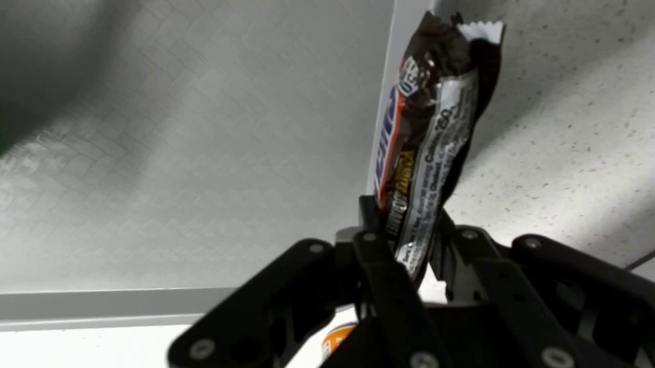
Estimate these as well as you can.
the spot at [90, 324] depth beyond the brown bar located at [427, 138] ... 114 mm
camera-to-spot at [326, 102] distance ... 171 mm
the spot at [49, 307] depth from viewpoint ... 232 mm
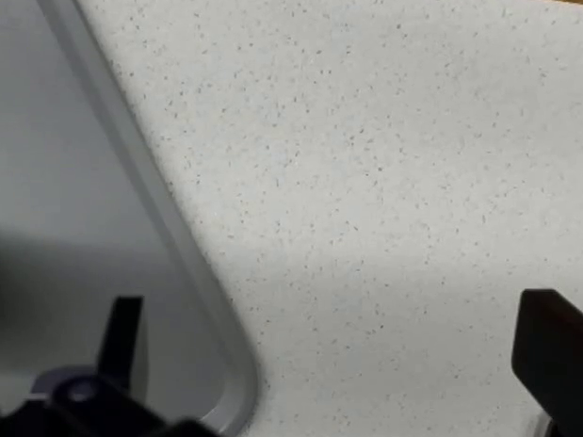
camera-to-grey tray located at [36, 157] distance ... 434 mm
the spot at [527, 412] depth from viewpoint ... 583 mm
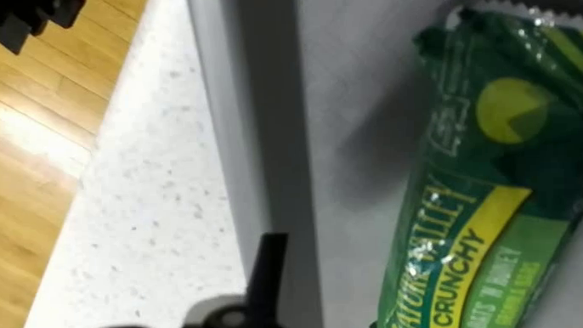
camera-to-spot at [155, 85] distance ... 183 mm
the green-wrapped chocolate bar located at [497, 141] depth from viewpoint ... 132 mm
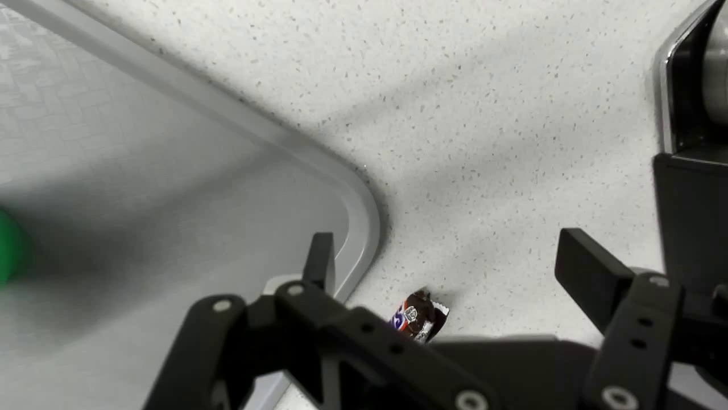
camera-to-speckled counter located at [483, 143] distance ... 310 mm
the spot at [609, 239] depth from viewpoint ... 371 mm
